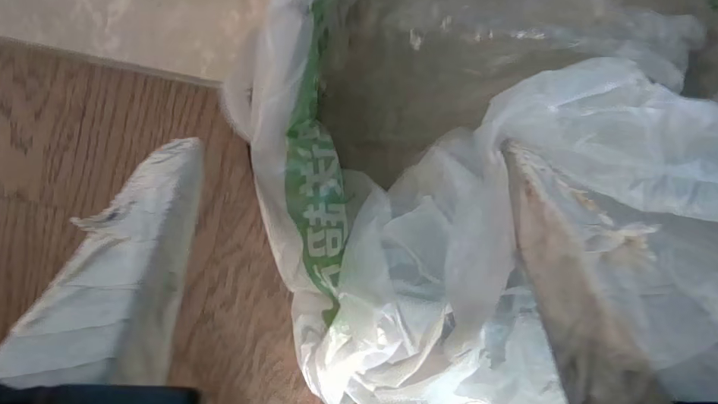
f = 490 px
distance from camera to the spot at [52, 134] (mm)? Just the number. 382
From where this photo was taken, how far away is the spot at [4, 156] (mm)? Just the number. 375
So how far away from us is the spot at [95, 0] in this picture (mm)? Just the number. 383
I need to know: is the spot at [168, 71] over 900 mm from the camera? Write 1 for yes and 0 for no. 0
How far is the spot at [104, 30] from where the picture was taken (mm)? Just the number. 386
